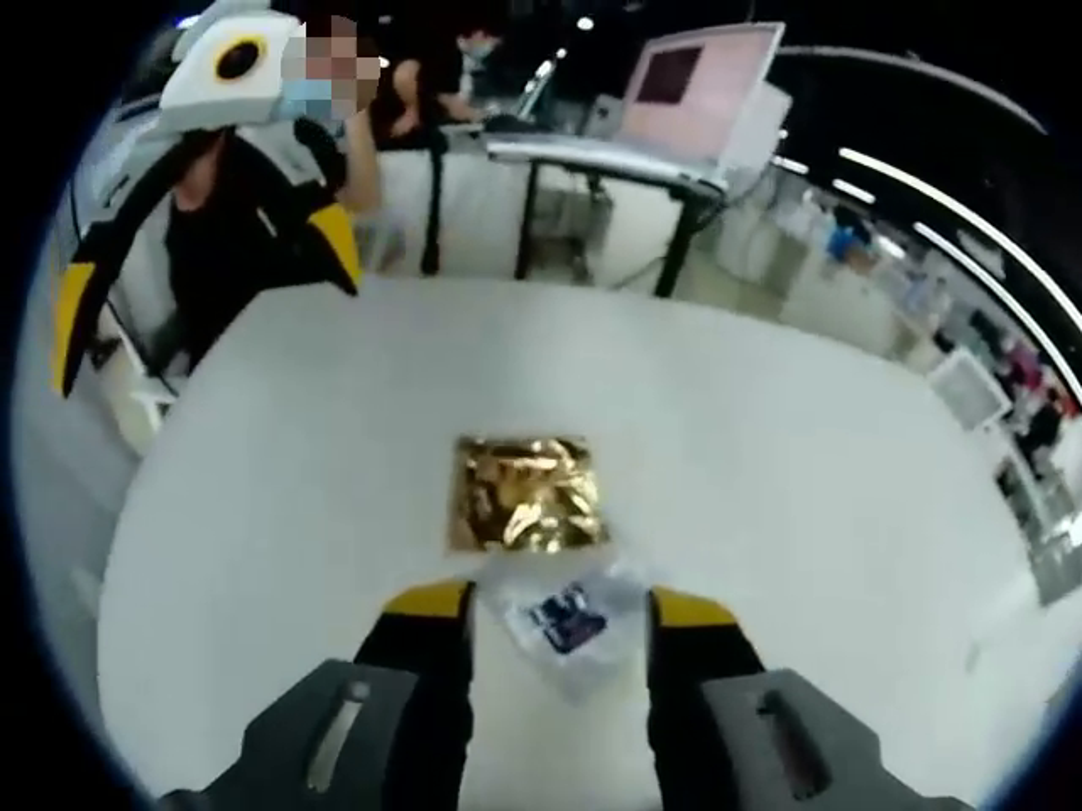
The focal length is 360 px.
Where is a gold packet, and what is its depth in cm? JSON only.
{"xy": [524, 490], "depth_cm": 15.4}
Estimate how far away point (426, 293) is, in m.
0.269
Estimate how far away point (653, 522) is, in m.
0.157
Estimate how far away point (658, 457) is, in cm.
18.7
